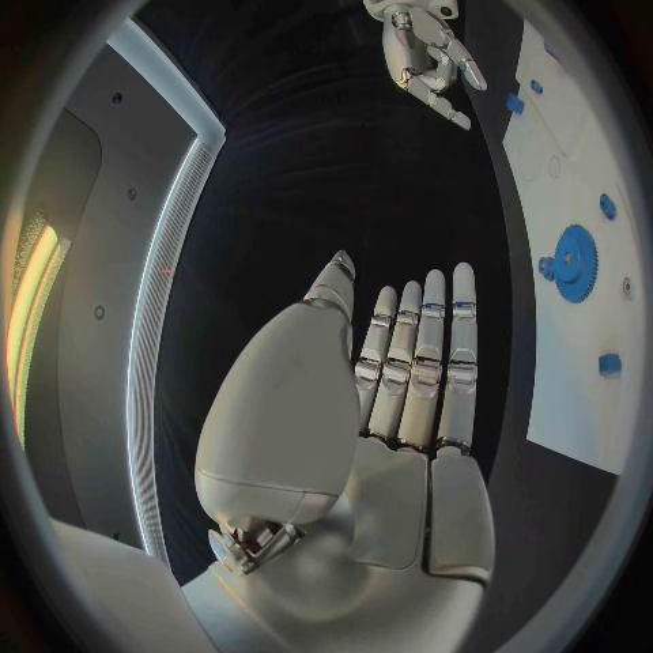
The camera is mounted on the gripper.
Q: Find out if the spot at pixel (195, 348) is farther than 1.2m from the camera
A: no
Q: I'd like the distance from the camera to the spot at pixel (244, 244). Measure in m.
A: Estimated at 0.781m.
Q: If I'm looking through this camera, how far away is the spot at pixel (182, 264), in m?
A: 0.930m or so.
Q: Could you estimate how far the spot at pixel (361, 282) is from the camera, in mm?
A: Around 591mm.
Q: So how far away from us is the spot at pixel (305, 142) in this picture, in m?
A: Close to 0.803m.
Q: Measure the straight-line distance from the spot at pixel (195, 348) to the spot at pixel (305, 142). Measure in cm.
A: Around 102.7cm.
